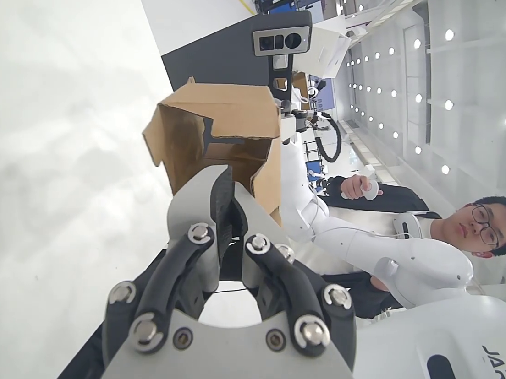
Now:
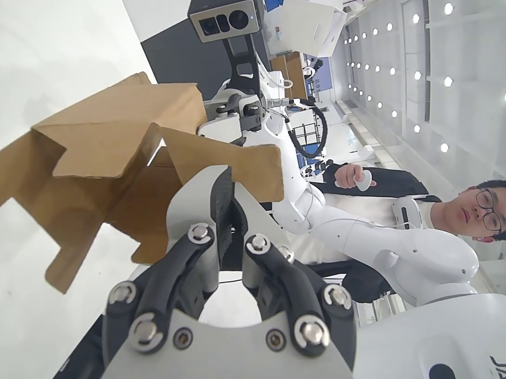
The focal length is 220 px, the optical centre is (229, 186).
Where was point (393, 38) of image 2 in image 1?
[394, 62]
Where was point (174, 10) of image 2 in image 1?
[187, 29]
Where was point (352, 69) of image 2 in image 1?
[354, 90]
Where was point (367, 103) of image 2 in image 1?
[369, 123]
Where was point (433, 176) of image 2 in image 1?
[434, 197]
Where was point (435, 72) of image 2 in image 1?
[436, 96]
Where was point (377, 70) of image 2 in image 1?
[379, 92]
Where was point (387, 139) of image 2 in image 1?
[388, 159]
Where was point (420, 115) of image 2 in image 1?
[420, 136]
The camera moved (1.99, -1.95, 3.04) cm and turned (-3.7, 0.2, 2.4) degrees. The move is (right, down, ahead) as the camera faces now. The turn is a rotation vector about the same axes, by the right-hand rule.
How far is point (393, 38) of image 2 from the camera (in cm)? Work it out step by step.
In image 1: (394, 62)
Lens distortion: too large to triangulate
Depth ≈ 537.1 cm
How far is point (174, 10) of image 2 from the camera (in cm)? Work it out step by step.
In image 1: (187, 29)
Lens distortion: too large to triangulate
Depth ≈ 200.6 cm
